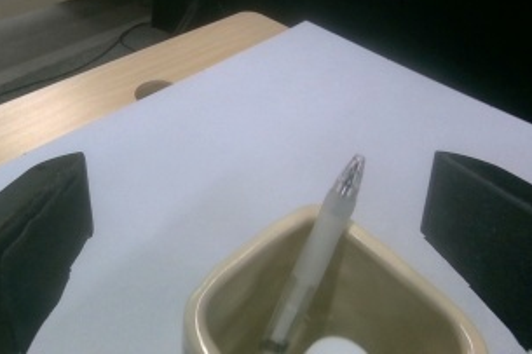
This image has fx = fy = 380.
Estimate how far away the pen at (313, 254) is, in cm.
15.5
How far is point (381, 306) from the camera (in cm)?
15.5
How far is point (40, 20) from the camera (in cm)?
178.4
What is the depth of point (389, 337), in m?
0.158
